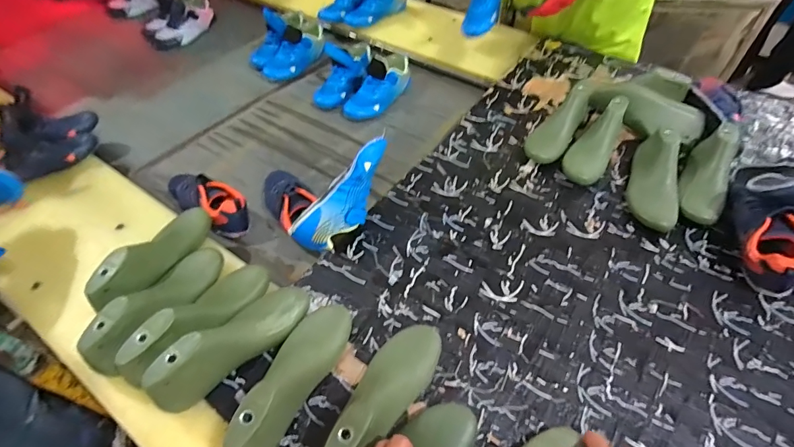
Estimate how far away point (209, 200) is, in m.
0.75
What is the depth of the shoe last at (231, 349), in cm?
54.2
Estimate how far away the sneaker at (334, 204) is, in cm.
69.0
